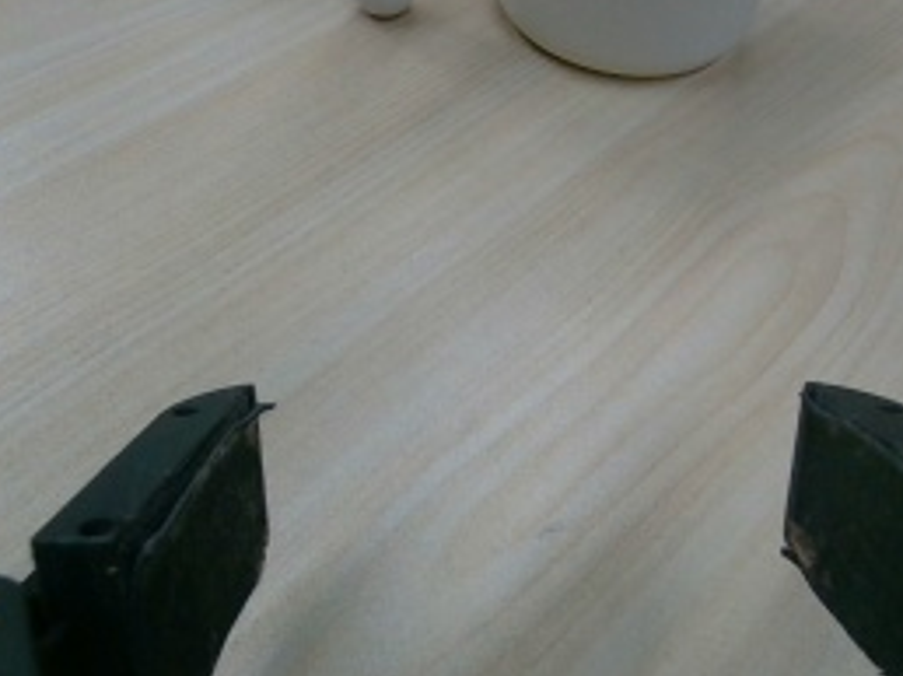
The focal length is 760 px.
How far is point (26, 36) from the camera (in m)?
0.20
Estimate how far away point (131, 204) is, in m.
0.17
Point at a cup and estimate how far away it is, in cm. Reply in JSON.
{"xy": [631, 15], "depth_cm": 18.4}
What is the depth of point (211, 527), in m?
0.08
